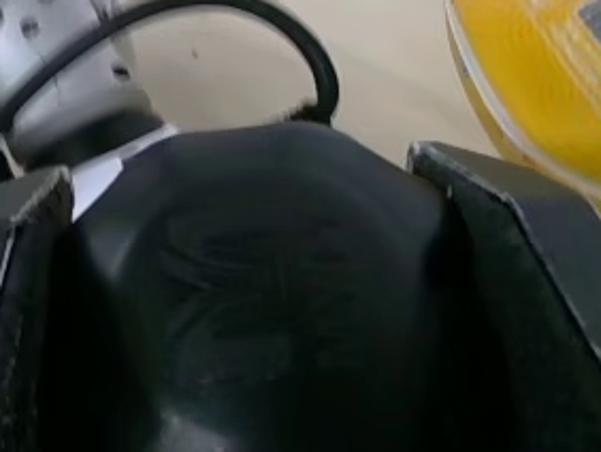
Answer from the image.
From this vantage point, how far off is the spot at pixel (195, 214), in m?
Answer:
Approx. 0.081 m.
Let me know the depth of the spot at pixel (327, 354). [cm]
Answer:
Approx. 7.4 cm.
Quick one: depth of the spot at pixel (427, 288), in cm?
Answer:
Approx. 8.0 cm.
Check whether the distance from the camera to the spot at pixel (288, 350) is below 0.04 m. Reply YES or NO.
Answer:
NO.
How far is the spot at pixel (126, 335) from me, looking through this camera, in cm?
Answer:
Approx. 7.4 cm.
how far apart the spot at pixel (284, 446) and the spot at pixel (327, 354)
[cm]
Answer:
Approx. 0.8 cm.
